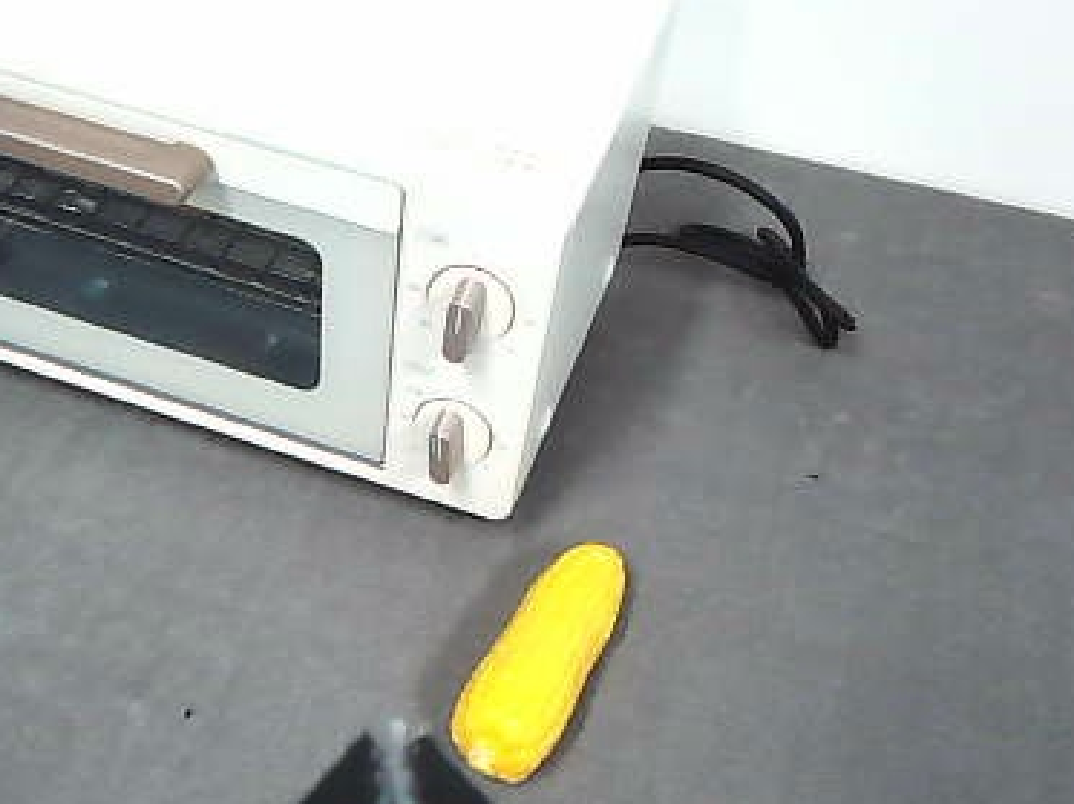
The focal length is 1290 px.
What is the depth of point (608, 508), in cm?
66.0
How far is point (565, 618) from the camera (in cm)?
56.5
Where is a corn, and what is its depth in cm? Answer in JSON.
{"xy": [525, 690], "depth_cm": 53.7}
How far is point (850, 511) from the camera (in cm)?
67.2
